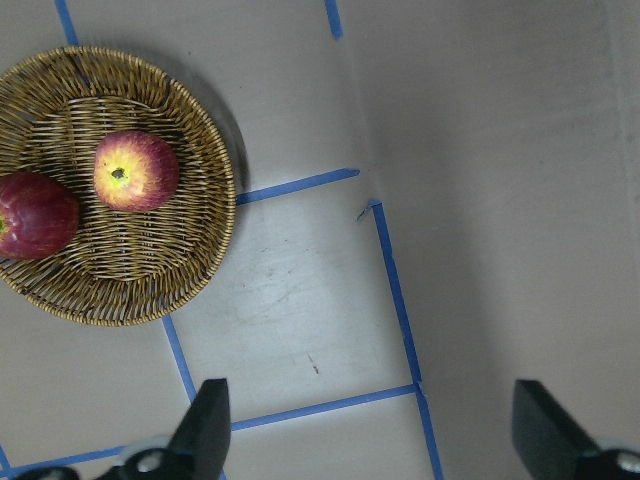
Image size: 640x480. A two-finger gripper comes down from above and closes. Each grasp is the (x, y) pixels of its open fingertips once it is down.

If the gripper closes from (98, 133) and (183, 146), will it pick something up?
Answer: Yes

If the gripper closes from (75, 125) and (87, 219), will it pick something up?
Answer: No

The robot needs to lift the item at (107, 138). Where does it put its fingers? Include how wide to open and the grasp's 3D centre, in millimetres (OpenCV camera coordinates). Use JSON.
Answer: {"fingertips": [[125, 214], [157, 125]], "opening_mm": 86, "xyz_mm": [-165, -60, 411]}

